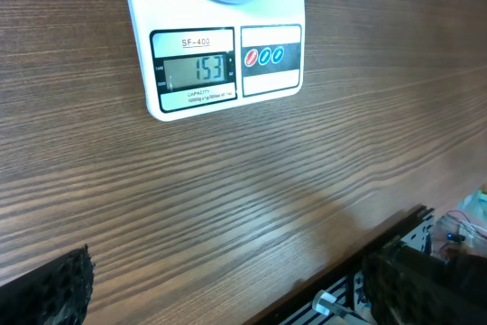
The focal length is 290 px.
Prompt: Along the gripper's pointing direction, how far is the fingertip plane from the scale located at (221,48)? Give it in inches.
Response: Roughly 6.5 in ahead of the tips.

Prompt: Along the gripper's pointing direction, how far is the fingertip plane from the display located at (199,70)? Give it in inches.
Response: Roughly 6.0 in ahead of the tips.

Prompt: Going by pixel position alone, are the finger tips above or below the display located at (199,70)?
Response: The finger tips appear below the display located at (199,70) in the photo.

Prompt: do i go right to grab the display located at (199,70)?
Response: nope

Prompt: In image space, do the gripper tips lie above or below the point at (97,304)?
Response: In the picture, the gripper tips are above the point at (97,304).

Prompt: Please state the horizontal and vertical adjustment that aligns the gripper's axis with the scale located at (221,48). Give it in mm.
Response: It's 10 mm left and 53 mm up.

